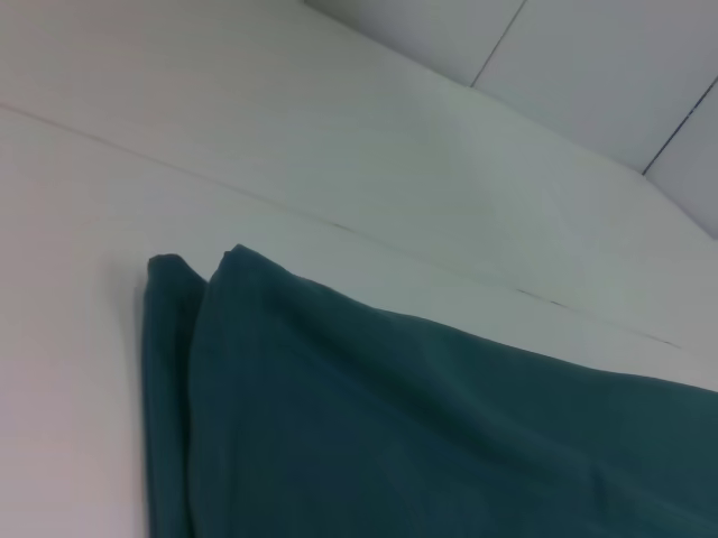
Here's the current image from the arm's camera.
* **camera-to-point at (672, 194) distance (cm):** 116
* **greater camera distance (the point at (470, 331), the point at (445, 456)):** point at (470, 331)
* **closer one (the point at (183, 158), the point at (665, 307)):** point at (183, 158)
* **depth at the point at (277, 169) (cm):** 43
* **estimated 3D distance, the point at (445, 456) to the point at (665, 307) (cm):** 43
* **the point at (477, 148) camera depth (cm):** 76
